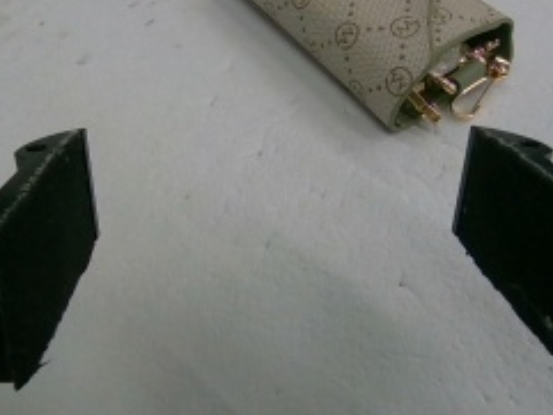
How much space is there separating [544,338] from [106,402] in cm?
9.4

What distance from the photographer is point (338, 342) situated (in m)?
0.13

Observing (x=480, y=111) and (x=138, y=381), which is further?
(x=480, y=111)

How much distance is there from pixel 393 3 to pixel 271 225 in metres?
0.08

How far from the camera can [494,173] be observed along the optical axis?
101 mm

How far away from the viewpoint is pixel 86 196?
0.10 metres

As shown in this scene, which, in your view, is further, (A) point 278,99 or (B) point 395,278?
(A) point 278,99

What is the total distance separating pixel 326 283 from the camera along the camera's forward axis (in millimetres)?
138

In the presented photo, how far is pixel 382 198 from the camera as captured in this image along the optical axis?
0.505 ft

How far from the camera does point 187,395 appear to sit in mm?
120

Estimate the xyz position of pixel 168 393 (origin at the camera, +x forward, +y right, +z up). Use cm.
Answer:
(12.0, -2.6, -4.5)

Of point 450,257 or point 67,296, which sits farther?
point 450,257

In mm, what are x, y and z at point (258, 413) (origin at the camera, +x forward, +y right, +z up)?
(119, -5, -48)

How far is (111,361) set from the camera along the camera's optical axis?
4.84 inches

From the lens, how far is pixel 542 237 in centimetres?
8.9

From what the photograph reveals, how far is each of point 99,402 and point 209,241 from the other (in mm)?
50

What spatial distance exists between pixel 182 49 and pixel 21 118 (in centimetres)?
6.4

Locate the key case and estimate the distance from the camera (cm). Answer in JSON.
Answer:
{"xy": [347, 5], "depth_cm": 16.2}
